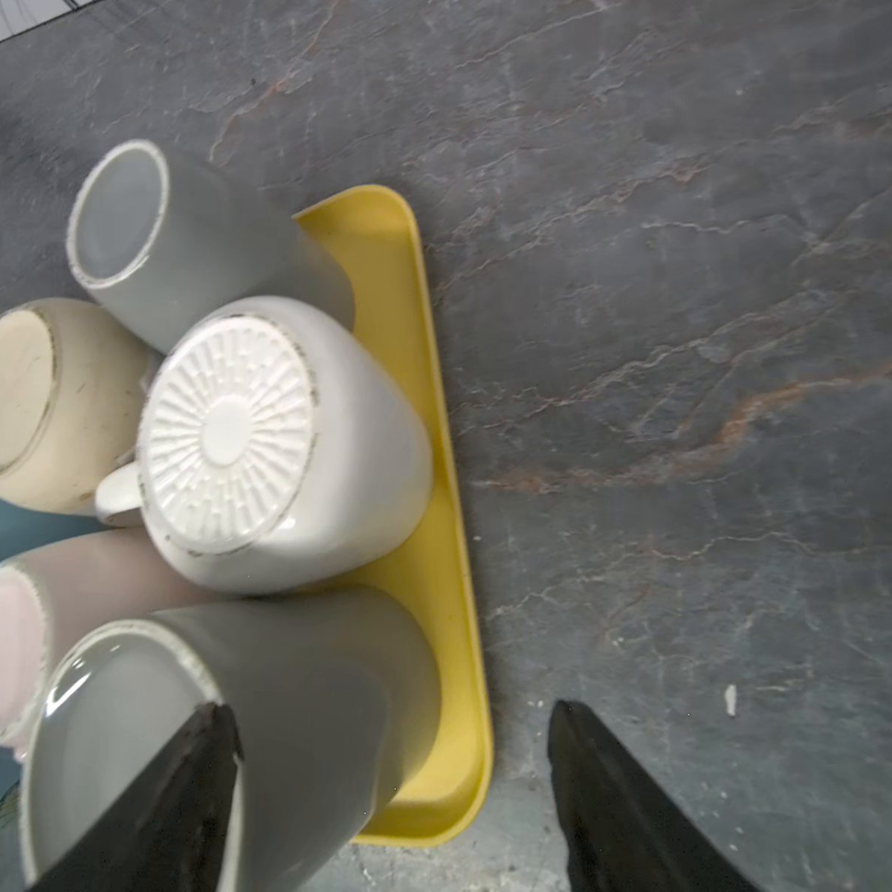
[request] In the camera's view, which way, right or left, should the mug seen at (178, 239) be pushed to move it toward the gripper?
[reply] right
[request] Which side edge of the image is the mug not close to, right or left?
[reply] right
